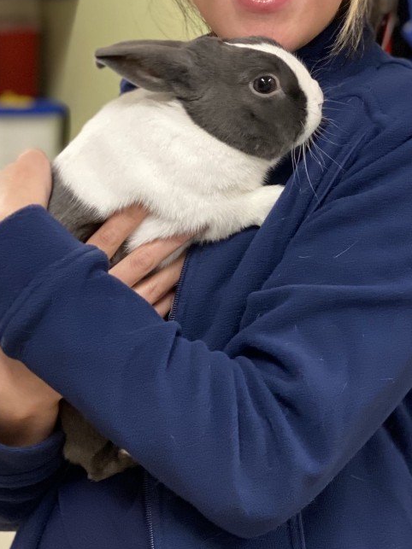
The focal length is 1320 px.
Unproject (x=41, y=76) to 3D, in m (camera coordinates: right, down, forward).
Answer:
(-0.40, -0.48, 3.22)

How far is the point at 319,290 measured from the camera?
82 centimetres

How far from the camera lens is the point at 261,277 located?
90cm

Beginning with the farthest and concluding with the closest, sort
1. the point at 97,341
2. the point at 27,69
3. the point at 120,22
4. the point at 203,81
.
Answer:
the point at 27,69 → the point at 120,22 → the point at 203,81 → the point at 97,341

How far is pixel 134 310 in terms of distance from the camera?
2.68ft

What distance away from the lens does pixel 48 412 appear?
3.12 feet

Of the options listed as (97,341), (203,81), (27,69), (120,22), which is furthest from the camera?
(27,69)

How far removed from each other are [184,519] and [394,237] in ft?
0.77

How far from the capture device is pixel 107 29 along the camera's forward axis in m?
2.06

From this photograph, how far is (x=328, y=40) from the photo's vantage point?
3.34ft

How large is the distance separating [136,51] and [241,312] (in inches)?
7.8

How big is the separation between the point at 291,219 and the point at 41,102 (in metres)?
2.25

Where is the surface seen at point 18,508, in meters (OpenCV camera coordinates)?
(-0.15, 0.18, 1.04)

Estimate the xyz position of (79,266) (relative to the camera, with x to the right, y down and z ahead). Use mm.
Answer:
(-78, -5, 826)

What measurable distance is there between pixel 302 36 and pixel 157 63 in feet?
0.42

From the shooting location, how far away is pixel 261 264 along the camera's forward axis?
90 cm

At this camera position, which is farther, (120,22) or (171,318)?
(120,22)

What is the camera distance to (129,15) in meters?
1.73

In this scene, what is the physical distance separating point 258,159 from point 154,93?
0.10 meters

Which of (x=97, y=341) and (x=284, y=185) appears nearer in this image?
(x=97, y=341)

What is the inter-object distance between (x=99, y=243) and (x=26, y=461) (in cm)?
17

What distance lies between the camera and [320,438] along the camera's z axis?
813mm

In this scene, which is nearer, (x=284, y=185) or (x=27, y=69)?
(x=284, y=185)
